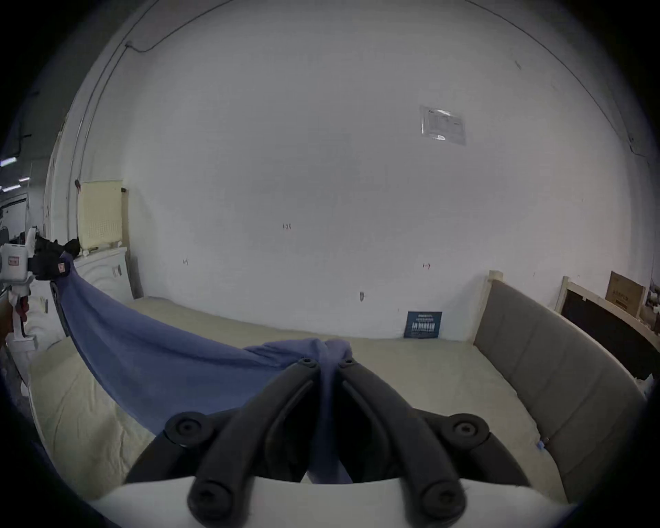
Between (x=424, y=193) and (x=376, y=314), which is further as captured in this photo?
(x=376, y=314)

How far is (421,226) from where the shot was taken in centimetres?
74.8

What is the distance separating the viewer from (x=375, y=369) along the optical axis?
0.58 m

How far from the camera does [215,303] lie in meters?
0.99

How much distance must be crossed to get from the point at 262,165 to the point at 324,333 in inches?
33.07

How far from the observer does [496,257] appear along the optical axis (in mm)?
713

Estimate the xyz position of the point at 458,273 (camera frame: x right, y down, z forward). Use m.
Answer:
(0.585, 0.040, 0.769)

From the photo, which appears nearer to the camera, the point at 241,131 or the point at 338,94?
the point at 338,94

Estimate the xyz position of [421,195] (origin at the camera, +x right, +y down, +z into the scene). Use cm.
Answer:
(37.4, -28.4, 71.5)

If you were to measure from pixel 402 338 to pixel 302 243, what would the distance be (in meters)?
0.61

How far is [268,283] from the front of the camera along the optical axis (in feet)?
2.97

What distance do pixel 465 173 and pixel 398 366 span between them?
2.715 ft

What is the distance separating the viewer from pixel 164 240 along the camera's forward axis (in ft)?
3.12

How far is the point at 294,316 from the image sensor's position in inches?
36.56

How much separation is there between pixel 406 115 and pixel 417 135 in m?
0.10

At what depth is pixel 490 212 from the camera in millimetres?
675

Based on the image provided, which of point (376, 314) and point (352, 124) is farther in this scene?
point (376, 314)

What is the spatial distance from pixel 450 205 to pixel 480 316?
0.55 metres

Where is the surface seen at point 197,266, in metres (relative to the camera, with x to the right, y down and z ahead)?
(-0.758, 0.013, 0.952)

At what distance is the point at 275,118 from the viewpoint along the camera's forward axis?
2.302 feet

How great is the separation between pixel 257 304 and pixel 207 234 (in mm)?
454
